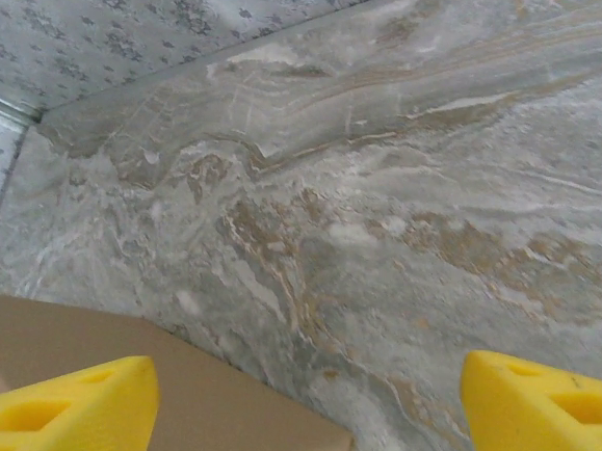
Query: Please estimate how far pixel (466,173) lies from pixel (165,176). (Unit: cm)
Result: 29.3
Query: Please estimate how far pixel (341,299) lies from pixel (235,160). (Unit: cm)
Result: 16.9
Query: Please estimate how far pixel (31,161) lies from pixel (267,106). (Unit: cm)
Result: 44.0
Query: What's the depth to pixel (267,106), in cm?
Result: 36.8
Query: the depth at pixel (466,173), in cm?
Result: 25.4
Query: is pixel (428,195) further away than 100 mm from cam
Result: Yes
